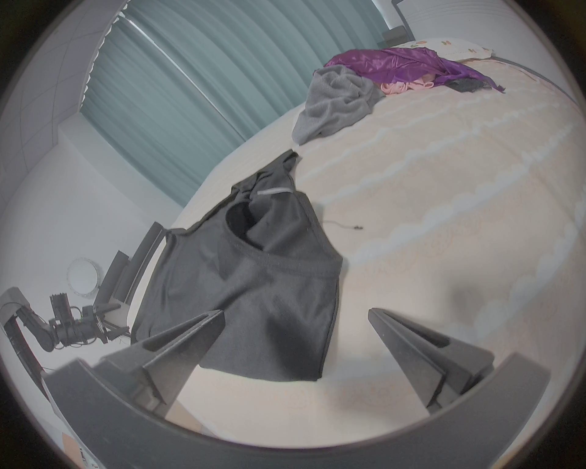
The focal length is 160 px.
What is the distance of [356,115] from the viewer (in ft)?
0.786

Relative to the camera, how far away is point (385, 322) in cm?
6.9

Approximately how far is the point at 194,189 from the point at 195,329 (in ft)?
7.986

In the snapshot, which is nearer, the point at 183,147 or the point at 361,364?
the point at 361,364

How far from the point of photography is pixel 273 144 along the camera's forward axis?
0.480m

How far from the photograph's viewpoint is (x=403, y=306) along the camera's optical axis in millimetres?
79

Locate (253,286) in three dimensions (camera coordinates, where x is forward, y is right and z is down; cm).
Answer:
(14.1, -3.6, 4.8)

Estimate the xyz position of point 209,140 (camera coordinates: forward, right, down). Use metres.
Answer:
(1.437, -0.896, -1.013)

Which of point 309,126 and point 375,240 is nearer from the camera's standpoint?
point 375,240

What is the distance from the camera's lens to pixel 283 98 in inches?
44.24

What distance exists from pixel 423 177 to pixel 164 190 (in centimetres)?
288.3

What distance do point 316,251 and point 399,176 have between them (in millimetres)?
109

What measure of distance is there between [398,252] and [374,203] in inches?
2.14

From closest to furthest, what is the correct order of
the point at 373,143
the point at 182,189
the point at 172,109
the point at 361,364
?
the point at 361,364, the point at 373,143, the point at 172,109, the point at 182,189

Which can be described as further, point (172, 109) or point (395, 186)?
point (172, 109)

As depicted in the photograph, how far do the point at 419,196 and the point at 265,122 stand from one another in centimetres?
163.0

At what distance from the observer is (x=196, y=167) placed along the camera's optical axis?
66.64 inches

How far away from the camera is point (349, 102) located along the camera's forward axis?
0.230m

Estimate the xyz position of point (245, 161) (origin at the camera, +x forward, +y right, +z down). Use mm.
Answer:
(574, -185, -289)

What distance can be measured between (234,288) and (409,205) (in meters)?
0.176

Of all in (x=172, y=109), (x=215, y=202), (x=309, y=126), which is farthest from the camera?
(x=172, y=109)

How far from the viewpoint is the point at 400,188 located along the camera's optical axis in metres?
0.123

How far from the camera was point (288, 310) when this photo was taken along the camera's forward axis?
11.5 centimetres
